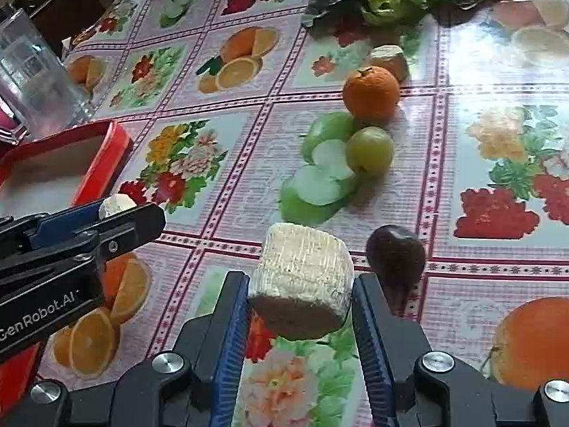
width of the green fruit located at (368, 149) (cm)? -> 2.5cm
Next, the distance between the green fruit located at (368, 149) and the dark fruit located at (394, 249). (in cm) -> 6.2cm
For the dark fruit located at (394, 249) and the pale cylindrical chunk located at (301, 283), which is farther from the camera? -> The dark fruit
